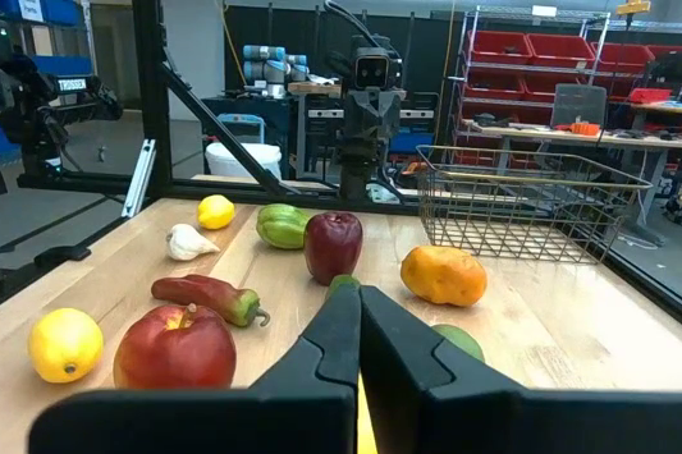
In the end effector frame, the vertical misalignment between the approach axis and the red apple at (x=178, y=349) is four inches down.
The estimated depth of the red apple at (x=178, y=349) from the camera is ten inches.
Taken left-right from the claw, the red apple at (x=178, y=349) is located four inches to the left.
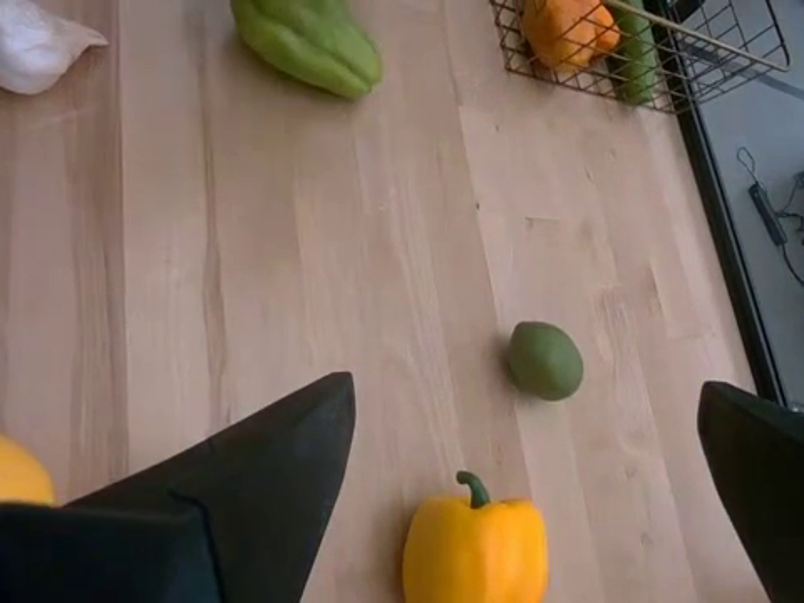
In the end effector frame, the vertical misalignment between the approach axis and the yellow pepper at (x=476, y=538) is six inches down.
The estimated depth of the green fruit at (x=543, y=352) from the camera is fifteen inches.
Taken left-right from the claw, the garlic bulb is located nine inches to the left.
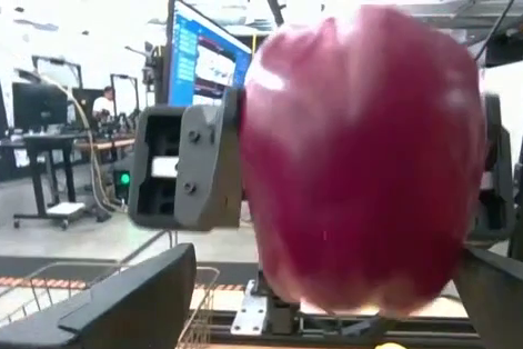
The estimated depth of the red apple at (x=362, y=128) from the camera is three inches.
